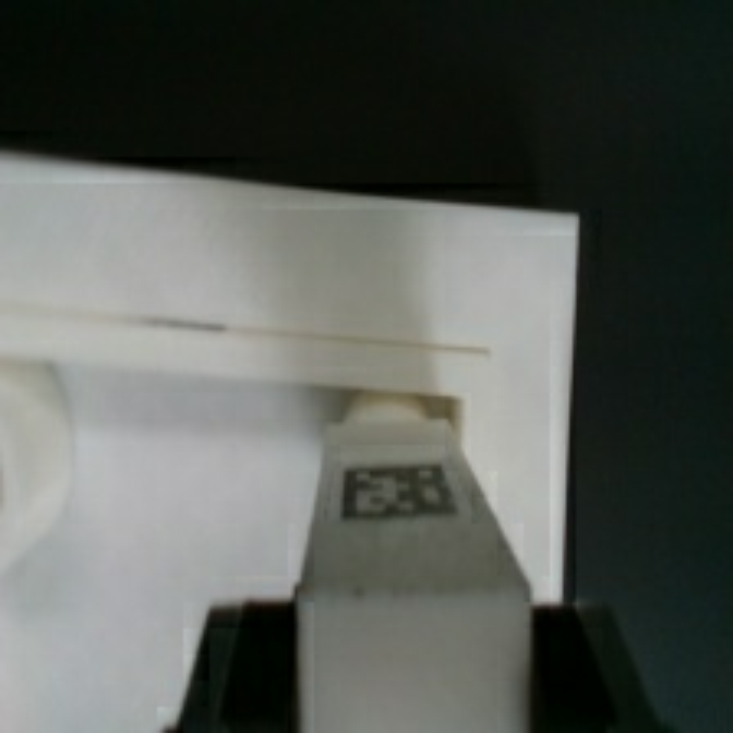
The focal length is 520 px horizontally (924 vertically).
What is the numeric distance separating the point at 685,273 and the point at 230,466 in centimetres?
13.9

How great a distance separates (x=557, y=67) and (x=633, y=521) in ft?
0.264

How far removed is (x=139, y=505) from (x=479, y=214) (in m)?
0.113

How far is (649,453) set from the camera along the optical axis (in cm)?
15.8

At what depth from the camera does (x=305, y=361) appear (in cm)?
12.9

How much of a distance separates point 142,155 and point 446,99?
0.296 ft

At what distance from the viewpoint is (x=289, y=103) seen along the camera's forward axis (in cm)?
15.2

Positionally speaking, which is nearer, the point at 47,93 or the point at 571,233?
the point at 571,233

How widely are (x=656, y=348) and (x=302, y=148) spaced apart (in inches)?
4.35

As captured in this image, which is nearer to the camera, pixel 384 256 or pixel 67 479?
pixel 384 256

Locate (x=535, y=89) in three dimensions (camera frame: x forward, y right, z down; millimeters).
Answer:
(150, 47, -44)

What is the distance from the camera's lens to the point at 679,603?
0.161 meters

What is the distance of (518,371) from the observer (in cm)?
12.8

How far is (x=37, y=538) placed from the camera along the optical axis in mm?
148

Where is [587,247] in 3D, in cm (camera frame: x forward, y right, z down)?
(15.3, 6.4, -1.9)

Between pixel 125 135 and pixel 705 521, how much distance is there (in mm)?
187

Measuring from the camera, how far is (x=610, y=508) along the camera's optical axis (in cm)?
15.9

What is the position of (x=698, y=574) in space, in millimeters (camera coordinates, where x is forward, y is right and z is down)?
(160, 101, 37)

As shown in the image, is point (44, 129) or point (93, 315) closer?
point (93, 315)

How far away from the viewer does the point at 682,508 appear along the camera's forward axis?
159mm

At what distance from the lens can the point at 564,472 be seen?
129mm
